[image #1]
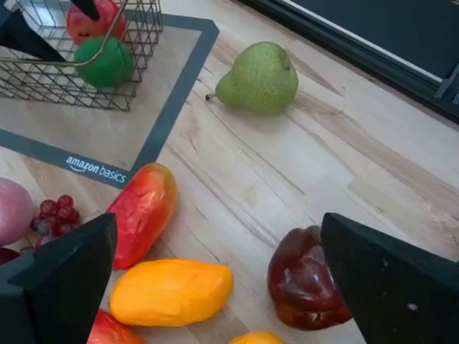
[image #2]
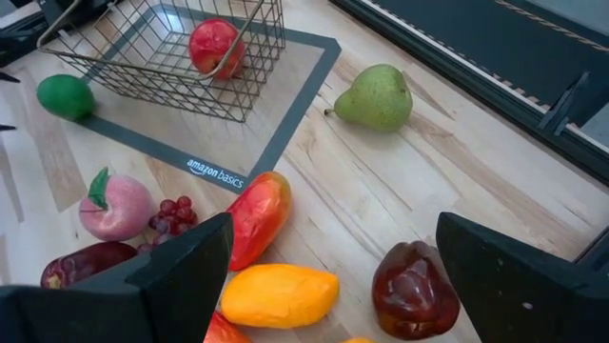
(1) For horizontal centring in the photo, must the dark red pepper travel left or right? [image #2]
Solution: right
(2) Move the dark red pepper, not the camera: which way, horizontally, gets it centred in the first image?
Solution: left
